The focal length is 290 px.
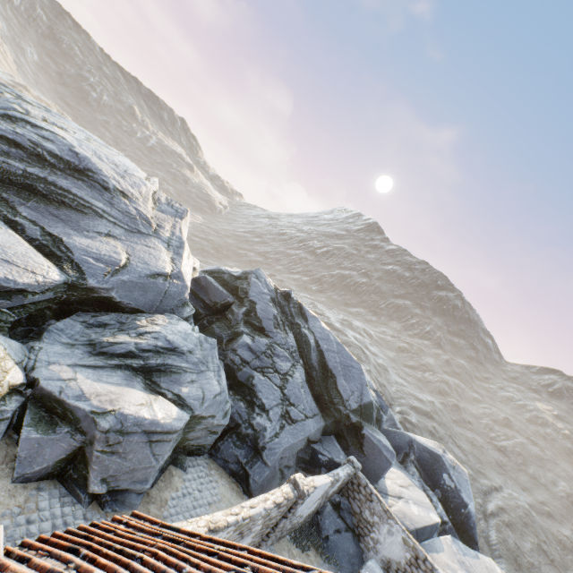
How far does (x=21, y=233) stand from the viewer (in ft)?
33.5

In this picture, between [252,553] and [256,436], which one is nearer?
[252,553]

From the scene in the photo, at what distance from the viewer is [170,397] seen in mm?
10062

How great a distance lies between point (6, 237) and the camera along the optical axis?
30.0 ft

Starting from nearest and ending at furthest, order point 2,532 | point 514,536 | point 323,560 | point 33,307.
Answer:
point 2,532
point 33,307
point 323,560
point 514,536

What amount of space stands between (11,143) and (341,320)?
53.4 m

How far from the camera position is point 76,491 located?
7664mm

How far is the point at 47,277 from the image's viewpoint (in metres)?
8.95

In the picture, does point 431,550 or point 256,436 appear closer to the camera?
point 256,436

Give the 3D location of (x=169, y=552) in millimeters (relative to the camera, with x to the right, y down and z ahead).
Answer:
(-1587, 3617, 3891)

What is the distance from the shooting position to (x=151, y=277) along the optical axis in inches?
494

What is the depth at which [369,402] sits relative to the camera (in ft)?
60.2

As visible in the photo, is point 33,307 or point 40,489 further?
point 33,307

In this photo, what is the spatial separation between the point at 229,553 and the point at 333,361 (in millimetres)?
15115

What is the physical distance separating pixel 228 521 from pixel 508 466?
57.2 m

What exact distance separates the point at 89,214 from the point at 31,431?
904cm

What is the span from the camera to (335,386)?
17469 mm

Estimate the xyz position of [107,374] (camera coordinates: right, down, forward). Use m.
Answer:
(-5.82, 2.87, 9.34)

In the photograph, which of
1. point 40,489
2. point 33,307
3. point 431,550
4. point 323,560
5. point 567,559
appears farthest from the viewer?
point 567,559

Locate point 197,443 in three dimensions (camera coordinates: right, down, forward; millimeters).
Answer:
(-3532, 6230, 11359)

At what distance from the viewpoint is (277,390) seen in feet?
47.5

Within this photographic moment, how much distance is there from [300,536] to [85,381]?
1075 centimetres

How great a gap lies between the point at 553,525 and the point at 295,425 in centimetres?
4779
